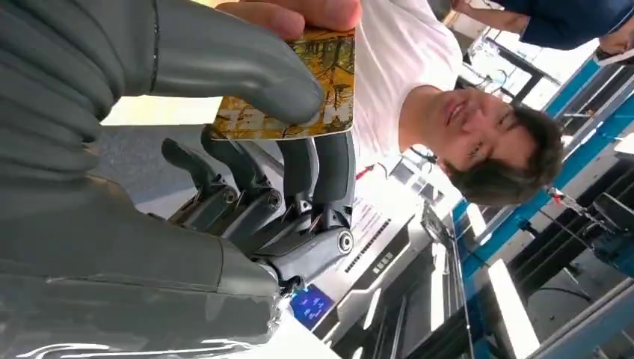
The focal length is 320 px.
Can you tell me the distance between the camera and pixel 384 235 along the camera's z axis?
5604mm

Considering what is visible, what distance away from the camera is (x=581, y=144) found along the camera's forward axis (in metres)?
2.992

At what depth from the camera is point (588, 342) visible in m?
1.789

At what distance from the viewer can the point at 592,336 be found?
1778 mm

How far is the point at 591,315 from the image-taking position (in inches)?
69.96

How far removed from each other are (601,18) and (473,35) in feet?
3.003

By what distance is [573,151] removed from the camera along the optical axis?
302.7cm

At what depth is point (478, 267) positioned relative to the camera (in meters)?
3.561

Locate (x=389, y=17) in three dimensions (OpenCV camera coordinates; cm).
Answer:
(14.9, -34.3, 67.1)

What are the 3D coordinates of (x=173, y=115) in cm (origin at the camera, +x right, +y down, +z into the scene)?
(-22.0, -10.1, 49.1)

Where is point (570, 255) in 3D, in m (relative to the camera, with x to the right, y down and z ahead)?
(2.021, 0.591, 2.563)

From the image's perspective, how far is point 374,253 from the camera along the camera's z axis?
5.596 metres

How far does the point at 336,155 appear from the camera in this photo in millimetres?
134
